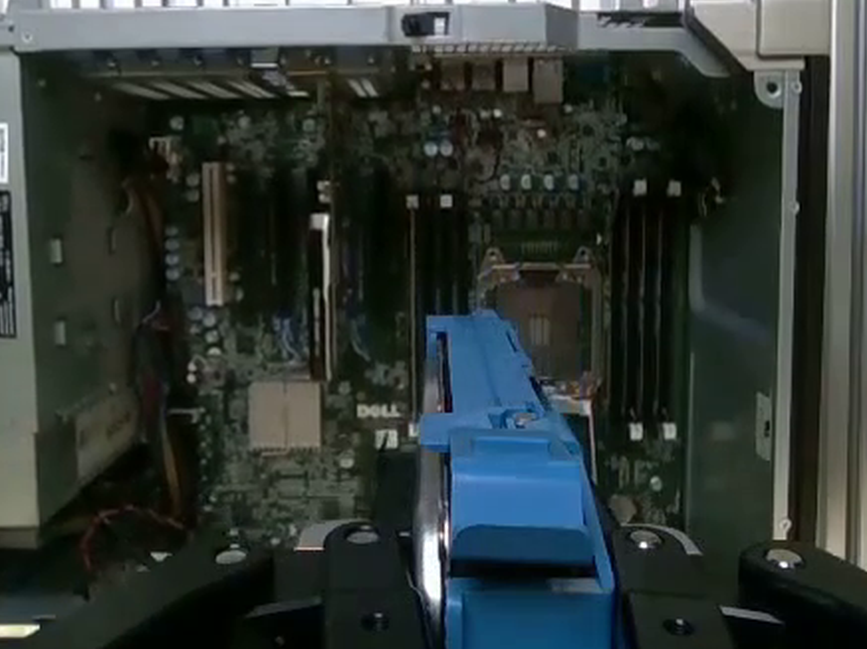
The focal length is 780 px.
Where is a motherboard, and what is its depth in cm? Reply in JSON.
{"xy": [334, 213], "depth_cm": 41.4}
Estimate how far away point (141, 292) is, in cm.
45.7
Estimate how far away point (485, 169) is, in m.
0.473
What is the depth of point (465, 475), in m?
0.101
